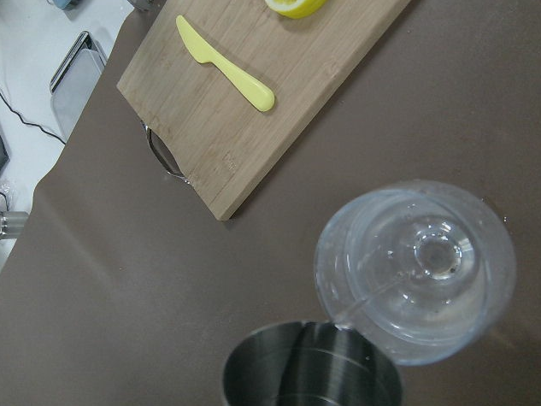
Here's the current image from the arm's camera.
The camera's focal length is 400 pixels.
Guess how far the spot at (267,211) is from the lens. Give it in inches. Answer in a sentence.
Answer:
Seen from the camera, the spot at (267,211) lies at a depth of 15.8 inches.
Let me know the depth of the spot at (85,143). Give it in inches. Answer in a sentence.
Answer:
The estimated depth of the spot at (85,143) from the camera is 22.1 inches.
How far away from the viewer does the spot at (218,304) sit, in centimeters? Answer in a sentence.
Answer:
The camera sees the spot at (218,304) at a depth of 43.2 centimeters.
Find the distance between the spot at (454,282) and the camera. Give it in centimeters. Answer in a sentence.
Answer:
The range from the camera to the spot at (454,282) is 16.2 centimeters.
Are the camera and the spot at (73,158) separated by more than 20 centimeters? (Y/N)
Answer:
Y
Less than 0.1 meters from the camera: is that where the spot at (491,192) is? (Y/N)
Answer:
N
